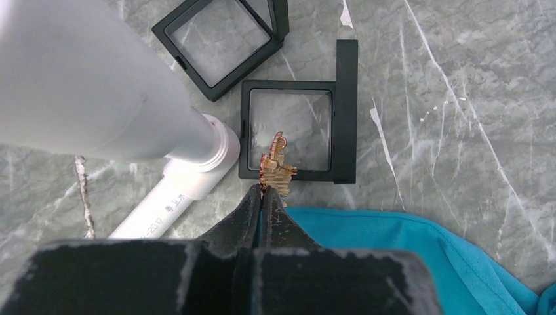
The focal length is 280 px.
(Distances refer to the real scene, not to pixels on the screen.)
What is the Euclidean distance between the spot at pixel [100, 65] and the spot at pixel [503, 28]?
roughly 26.4 cm
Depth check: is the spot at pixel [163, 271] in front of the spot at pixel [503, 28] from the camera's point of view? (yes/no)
yes
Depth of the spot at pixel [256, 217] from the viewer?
roughly 9.9 cm
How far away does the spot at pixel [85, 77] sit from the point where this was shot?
roughly 4.9 cm
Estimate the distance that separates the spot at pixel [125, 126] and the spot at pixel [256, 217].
roughly 5.2 cm
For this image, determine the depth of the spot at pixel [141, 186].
roughly 20.8 cm
